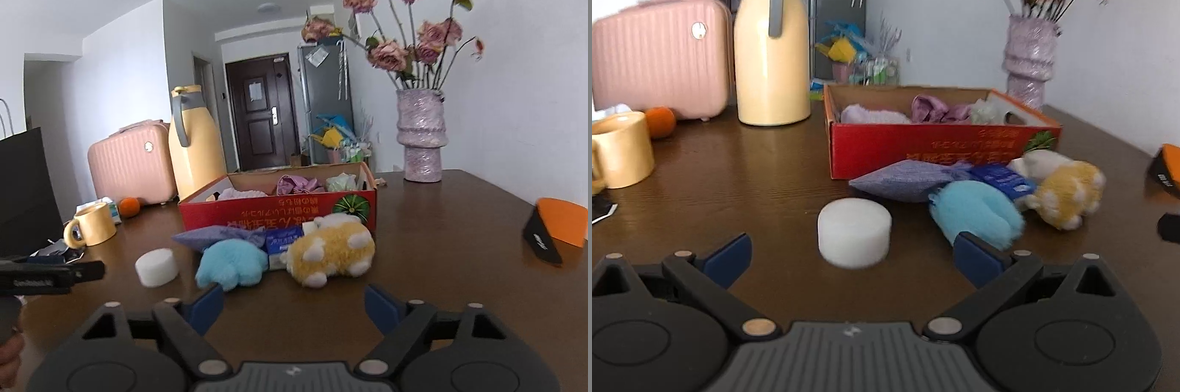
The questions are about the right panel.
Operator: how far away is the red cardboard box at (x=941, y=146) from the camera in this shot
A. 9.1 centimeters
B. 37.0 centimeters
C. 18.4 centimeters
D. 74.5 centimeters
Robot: B
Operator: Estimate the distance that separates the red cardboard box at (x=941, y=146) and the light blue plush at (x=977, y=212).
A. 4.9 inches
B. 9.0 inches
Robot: A
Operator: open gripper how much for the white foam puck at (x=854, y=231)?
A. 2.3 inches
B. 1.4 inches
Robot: A
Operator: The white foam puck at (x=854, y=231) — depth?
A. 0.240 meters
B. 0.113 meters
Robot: A
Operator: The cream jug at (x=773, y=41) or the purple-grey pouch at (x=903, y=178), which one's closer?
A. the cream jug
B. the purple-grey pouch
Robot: B
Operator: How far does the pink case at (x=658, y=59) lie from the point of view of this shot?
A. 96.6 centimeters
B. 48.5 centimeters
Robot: B
